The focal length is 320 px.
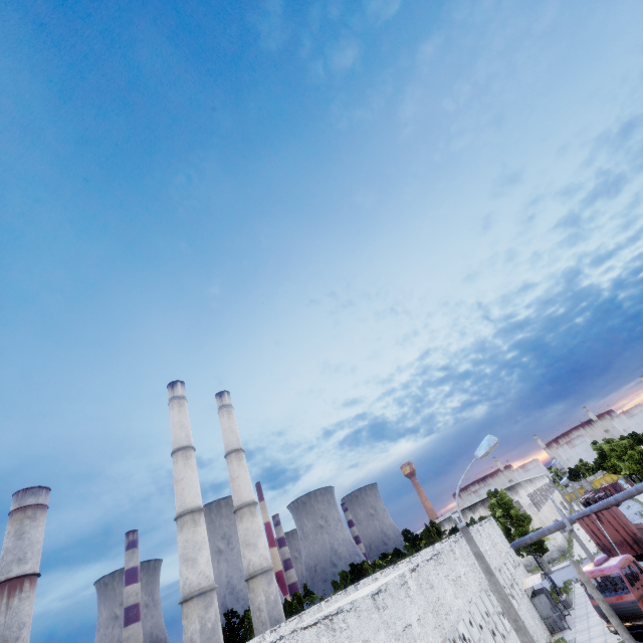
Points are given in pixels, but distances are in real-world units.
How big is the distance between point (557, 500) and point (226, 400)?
279 ft

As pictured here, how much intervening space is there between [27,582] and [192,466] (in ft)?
157

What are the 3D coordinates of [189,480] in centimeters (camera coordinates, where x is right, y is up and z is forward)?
(-1290, -1555, 3139)

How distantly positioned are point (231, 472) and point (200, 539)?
8806 millimetres

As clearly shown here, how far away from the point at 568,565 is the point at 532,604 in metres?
21.5

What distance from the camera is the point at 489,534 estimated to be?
93.0ft

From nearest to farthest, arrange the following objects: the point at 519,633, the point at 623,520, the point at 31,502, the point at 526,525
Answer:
the point at 519,633
the point at 623,520
the point at 526,525
the point at 31,502

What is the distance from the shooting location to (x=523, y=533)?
33.7 metres

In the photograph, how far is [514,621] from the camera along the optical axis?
8.46 m

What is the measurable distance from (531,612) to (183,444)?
33.1 meters

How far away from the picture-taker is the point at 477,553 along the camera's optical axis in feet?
30.9

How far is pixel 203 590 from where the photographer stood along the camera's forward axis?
25859 mm

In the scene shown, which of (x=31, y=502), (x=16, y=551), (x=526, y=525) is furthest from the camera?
(x=31, y=502)

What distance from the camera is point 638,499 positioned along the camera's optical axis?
5631cm

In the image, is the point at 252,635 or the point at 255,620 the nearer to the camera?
the point at 255,620

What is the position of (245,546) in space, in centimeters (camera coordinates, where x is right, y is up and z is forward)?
(-765, -2266, 3244)

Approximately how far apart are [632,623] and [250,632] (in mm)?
31748

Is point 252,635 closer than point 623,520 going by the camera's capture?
No

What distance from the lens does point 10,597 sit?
1956 inches

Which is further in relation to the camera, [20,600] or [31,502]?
[31,502]

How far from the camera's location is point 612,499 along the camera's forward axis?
2852 centimetres

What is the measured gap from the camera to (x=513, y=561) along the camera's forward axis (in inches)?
1139

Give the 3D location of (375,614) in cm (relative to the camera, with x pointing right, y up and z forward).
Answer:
(209, -1139, 1251)
